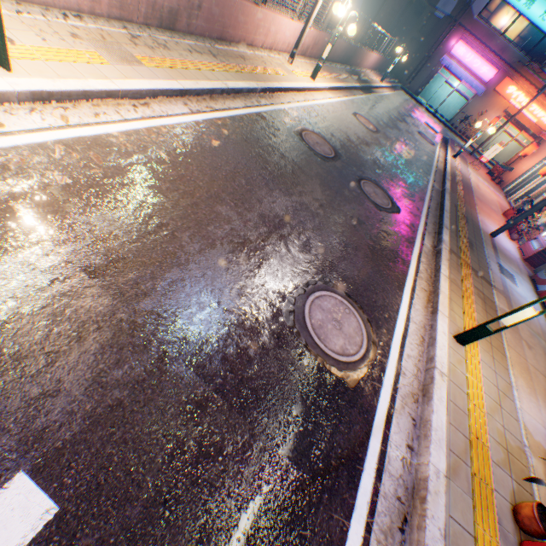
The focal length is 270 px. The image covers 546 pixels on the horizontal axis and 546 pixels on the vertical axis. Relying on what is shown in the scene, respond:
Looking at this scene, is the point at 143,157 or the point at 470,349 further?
the point at 470,349

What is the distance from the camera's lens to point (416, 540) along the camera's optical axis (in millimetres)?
2486

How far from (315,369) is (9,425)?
2.62 m

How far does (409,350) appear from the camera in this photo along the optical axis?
13.8 ft

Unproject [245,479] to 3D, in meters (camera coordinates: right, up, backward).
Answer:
(-0.23, -1.69, -2.23)

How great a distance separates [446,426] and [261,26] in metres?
11.2

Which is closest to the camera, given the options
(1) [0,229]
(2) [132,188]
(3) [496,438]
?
(1) [0,229]

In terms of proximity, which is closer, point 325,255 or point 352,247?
point 325,255

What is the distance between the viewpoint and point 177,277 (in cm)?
300

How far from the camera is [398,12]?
22938mm

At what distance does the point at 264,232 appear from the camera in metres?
4.17

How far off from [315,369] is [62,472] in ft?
7.66

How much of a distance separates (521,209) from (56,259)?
15285 mm

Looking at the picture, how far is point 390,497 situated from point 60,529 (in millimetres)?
2760

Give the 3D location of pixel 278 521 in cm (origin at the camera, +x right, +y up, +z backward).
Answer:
(4, -198, -218)

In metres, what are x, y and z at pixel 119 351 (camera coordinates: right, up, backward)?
(-1.30, -0.67, -2.33)

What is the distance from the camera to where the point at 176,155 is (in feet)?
13.8

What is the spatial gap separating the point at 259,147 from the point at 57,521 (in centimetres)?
587

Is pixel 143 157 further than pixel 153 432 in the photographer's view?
Yes

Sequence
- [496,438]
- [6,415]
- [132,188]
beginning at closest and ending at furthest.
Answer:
[6,415]
[132,188]
[496,438]

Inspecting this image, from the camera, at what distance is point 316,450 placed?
8.68 ft

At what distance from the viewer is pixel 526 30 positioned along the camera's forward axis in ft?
76.5

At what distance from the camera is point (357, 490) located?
8.58 ft
